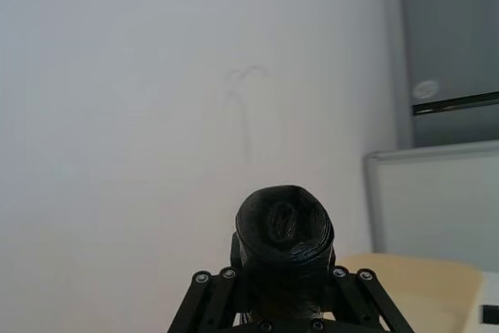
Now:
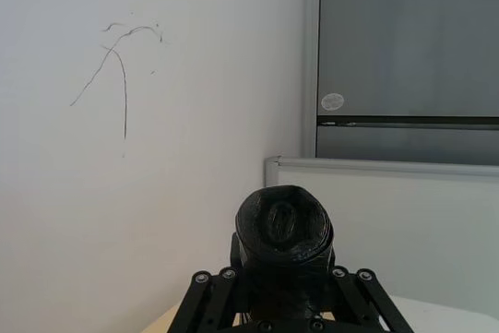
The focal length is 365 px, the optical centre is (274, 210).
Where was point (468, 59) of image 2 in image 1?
out of view
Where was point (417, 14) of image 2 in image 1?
out of view
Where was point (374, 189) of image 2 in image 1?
[478, 171]
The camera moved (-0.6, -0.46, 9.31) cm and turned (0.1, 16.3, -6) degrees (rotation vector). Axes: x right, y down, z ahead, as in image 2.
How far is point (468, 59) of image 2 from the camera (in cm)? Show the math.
Same point in image 1: out of view, so can't triangulate
Estimated depth ≈ 101.5 cm
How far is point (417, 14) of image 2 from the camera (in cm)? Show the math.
Same point in image 1: out of view, so can't triangulate
Estimated depth ≈ 102.7 cm
